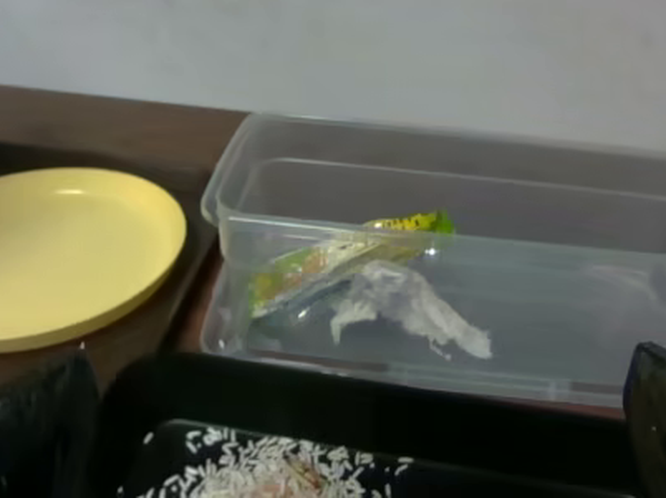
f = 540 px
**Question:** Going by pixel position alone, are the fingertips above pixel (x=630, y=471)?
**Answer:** Yes.

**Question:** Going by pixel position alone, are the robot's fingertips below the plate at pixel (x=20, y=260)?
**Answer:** Yes.

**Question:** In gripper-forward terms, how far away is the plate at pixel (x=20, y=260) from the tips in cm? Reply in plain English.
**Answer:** Estimated 23.2 centimeters.

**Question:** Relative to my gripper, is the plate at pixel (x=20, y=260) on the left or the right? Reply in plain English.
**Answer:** Left, I think.

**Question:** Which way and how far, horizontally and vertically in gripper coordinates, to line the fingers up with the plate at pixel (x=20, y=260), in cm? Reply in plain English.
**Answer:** Shift 22.0 centimeters left and 11.4 centimeters down.

